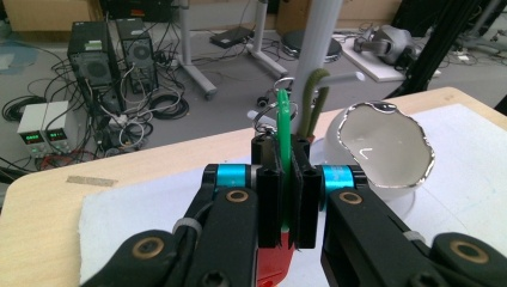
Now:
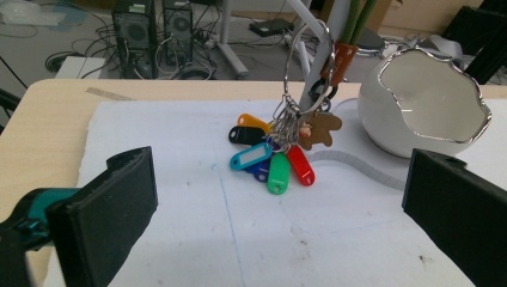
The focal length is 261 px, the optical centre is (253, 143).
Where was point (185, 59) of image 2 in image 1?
[152, 85]
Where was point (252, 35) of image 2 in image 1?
[214, 48]
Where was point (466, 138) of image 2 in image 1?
[417, 179]
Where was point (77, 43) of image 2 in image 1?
[33, 85]
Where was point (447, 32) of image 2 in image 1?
[397, 19]
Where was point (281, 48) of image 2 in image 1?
[245, 57]
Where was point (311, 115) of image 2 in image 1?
hidden
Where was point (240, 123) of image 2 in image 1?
hidden
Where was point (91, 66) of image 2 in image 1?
[54, 112]
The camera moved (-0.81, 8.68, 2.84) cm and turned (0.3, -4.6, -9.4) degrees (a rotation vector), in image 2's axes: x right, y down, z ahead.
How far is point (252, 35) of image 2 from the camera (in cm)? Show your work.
In image 1: (214, 48)
Lens distortion: small
Corrected for the turn = (214, 48) rotated by (-0.3, 4.6, 9.4) degrees = (251, 47)
Disparity in y = 47 − 35 = 12 px
Pixels from centre = 47 − 143 = -96 px
Depth = (focal length × move down − pixels from centre × move ahead) ÷ disparity = (261 × 8.68 − (-96) × 2.84) ÷ 12 = (2265.48 − (-272.64)) ÷ 12 = 2538.12 ÷ 12 = 211.5 cm
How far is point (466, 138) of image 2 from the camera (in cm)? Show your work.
In image 1: (417, 179)
Lens distortion: small
Corrected for the turn = (417, 179) rotated by (-0.3, 4.6, 9.4) degrees = (439, 212)
Disparity in y = 212 − 138 = 74 px
Pixels from centre = 212 − 143 = 69 px
Depth = (focal length × move down − pixels from centre × move ahead) ÷ disparity = (261 × 8.68 − 69 × 2.84) ÷ 74 = (2265.48 − 195.96) ÷ 74 = 2069.52 ÷ 74 = 28.0 cm
